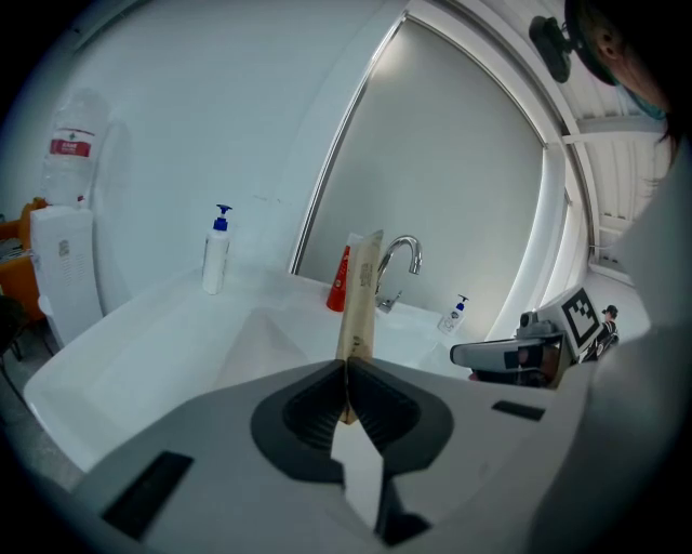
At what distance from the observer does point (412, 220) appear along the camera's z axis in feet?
2.149

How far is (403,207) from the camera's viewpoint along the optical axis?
0.631m

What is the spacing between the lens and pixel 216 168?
33.7 cm

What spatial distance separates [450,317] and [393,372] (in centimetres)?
66.8

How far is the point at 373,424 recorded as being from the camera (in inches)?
2.98

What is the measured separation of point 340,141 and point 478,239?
86.2cm

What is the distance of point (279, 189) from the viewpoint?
397 millimetres

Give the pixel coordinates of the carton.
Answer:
[360, 291]

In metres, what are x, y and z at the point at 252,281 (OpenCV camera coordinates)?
(-0.264, 0.011, 0.422)

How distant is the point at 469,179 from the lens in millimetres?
648

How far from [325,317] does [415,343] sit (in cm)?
32.9

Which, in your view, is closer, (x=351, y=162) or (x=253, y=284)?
(x=253, y=284)

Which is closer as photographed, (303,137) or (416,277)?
(303,137)

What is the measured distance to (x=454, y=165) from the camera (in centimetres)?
61.3

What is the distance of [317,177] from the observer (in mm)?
424

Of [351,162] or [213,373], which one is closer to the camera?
[213,373]

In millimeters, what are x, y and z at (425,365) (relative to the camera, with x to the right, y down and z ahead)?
(281, 311, 507)

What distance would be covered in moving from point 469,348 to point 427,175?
2.409ft
